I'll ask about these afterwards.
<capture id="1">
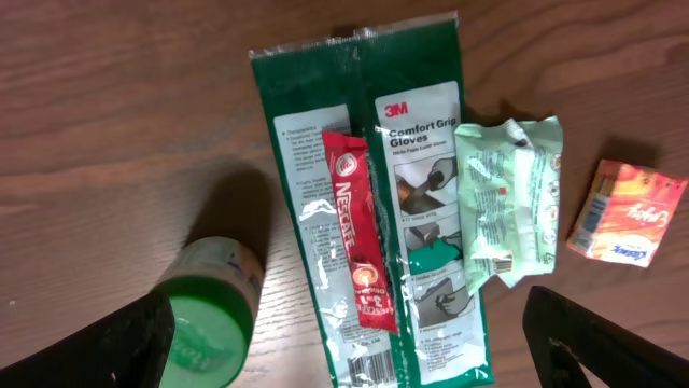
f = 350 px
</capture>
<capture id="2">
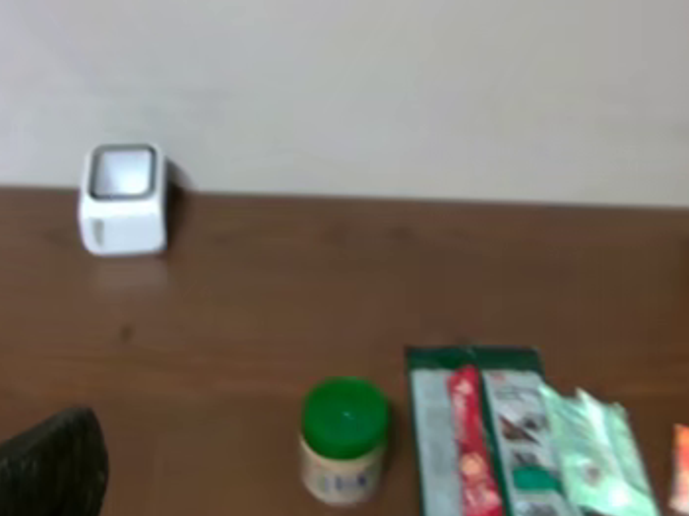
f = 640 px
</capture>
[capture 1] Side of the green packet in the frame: right.
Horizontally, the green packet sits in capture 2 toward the right.
